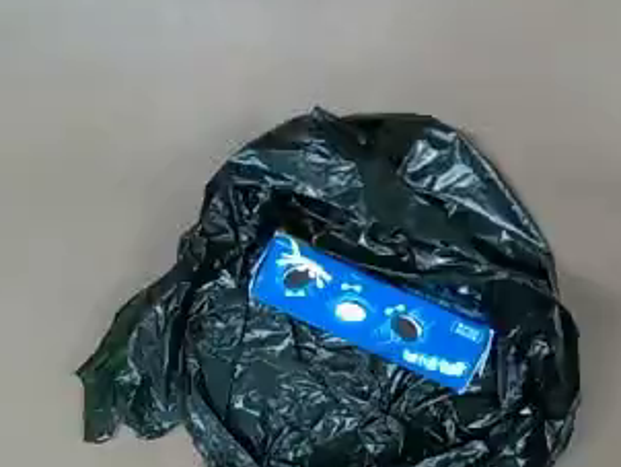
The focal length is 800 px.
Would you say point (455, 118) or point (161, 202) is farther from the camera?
point (161, 202)

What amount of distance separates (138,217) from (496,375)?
0.312m

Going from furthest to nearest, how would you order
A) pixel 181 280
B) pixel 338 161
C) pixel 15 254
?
pixel 15 254 → pixel 181 280 → pixel 338 161

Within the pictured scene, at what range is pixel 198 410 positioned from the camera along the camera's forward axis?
0.678 m

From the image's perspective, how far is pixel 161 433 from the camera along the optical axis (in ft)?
2.263

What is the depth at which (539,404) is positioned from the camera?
1.995ft

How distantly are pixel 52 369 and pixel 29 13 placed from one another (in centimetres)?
28.6

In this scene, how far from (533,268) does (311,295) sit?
0.166 meters

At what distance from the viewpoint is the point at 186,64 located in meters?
0.627

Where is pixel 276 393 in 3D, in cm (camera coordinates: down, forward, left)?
(13.3, 66.8, 2.6)

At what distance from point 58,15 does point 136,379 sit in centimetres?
29.1

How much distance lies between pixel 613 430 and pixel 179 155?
16.48 inches

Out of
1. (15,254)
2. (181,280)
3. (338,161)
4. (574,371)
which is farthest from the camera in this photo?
(15,254)

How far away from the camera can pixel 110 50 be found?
24.95 inches

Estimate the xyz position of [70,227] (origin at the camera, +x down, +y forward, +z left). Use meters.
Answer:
(-0.004, 0.670, 0.188)

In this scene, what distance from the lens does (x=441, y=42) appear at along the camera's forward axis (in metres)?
0.592

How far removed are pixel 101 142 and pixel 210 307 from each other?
153 millimetres

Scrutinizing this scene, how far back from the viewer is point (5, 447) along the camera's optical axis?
722 mm

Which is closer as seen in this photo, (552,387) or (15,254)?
(552,387)

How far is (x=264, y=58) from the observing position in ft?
2.021

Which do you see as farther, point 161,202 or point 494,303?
point 161,202

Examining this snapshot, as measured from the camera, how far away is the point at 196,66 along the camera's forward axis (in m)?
0.626

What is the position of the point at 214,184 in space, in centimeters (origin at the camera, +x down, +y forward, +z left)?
(-3.3, 55.4, 6.2)
